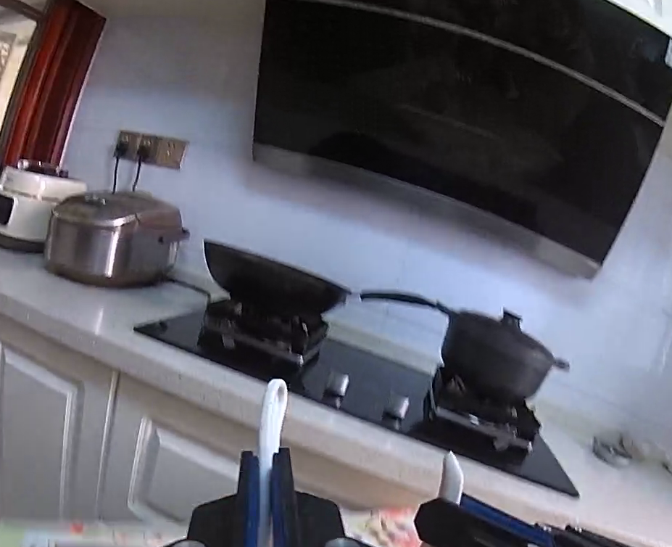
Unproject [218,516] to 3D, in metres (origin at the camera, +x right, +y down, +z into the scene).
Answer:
(-0.025, 0.052, 0.084)

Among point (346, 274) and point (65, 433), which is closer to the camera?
point (65, 433)

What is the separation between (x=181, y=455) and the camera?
2.059ft

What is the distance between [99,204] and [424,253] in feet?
2.589

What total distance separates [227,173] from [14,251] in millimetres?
631

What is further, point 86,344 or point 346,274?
point 346,274

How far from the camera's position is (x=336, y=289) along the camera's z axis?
0.816m

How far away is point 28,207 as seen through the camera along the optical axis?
965 mm

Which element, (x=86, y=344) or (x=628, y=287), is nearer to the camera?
(x=86, y=344)

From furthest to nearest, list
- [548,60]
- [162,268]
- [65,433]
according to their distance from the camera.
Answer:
[162,268] > [548,60] > [65,433]

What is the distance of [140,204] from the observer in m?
0.951

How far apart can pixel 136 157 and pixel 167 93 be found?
220 mm

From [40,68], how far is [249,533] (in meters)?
1.612

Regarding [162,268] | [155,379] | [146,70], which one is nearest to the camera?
[155,379]

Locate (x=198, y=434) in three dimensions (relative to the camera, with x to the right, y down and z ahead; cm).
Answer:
(-20.5, 24.0, 62.2)

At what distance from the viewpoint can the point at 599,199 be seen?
0.888 metres

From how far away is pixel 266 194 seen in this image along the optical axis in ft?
3.906

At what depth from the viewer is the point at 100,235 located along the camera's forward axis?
86.9 centimetres

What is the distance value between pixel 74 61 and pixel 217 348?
121.7 centimetres

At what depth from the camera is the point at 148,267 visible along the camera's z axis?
1000mm

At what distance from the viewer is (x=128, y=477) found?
25.46 inches

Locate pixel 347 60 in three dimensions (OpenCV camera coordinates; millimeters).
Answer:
(40, -469, 908)

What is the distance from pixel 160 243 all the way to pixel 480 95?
79.6 cm
